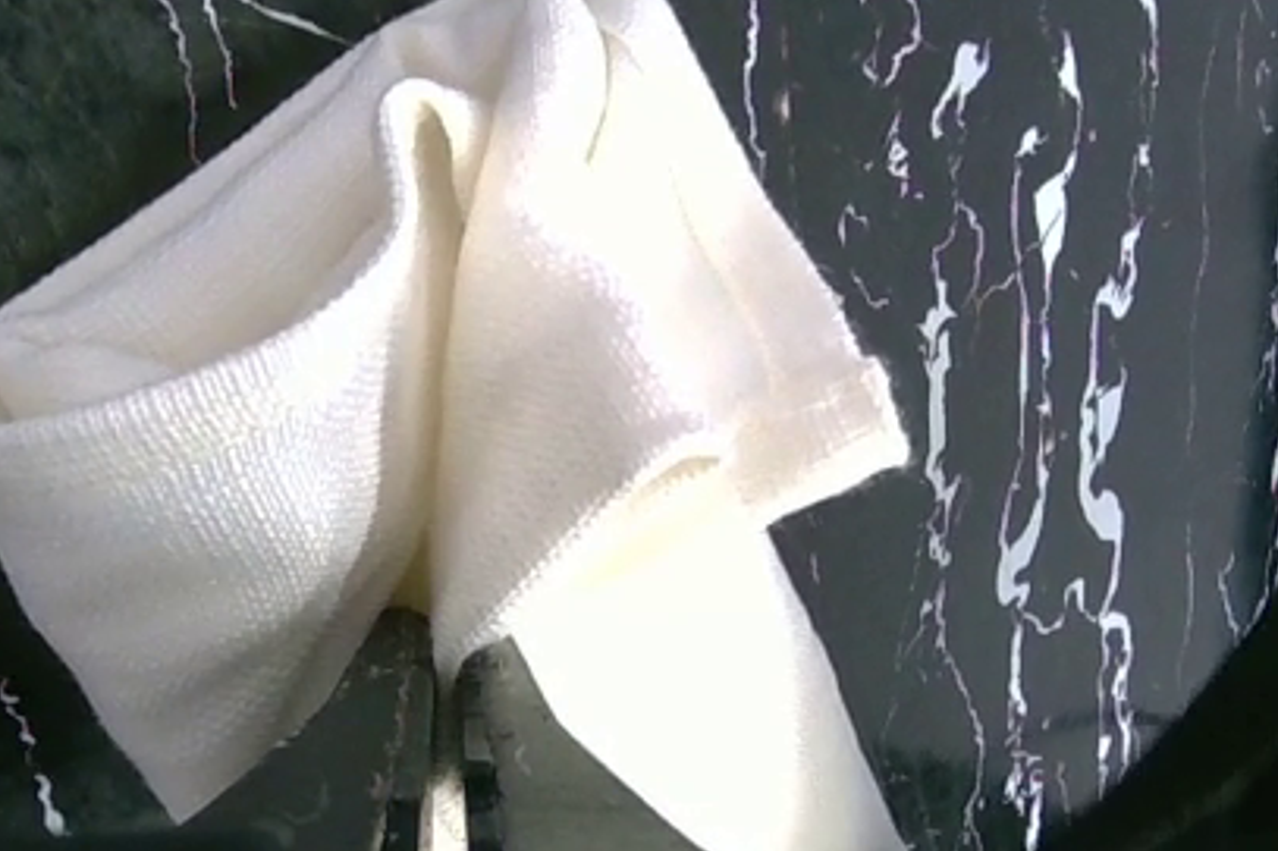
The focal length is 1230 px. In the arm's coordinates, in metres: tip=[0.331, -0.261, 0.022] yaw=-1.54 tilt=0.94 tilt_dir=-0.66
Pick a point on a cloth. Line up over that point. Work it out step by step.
Cloth: pixel (478, 346)
Where the gripper would land: (394, 620)
Offset right in the picture ≈ -0.015 m (measured in the arm's xy plane; from this camera angle, the point appears right of the landing spot)
Offset up in the picture ≈ 0.037 m
Picture right, in the arm's axes = (cos(yaw), sin(yaw)) = (cos(-1.54), sin(-1.54)) = (0.031, -1.000)
Picture up, in the arm's axes = (-sin(yaw), cos(yaw)) = (1.000, 0.031)
Move = offset right * picture right + offset up * picture up = -0.015 * (0.031, -1.000) + 0.037 * (1.000, 0.031) = (0.037, 0.016) m
Target = tip + move = (0.331, -0.261) + (0.037, 0.016) = (0.368, -0.245) m
Length of the move = sqrt(0.037^2 + 0.016^2) = 0.040 m
Lined up already (within 0.02 m)? 0.040 >= 0.02, so no
